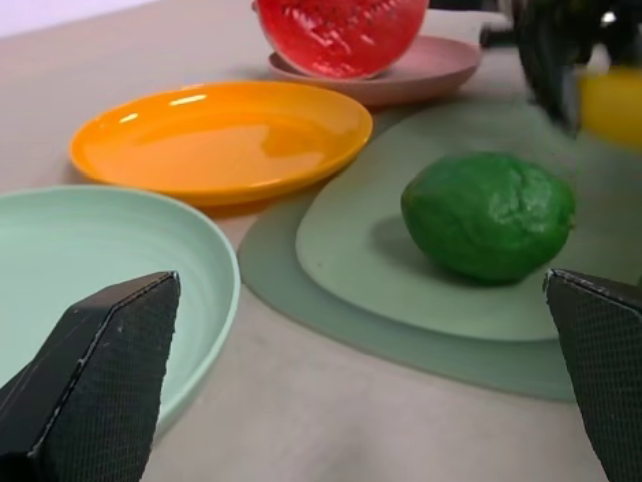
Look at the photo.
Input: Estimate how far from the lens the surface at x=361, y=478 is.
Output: 16.1 cm
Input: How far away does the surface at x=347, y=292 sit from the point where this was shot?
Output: 22.9 cm
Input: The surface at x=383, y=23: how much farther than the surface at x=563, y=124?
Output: 21.4 cm
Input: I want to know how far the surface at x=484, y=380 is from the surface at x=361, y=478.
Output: 5.9 cm
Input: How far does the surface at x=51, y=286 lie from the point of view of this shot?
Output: 23.5 cm
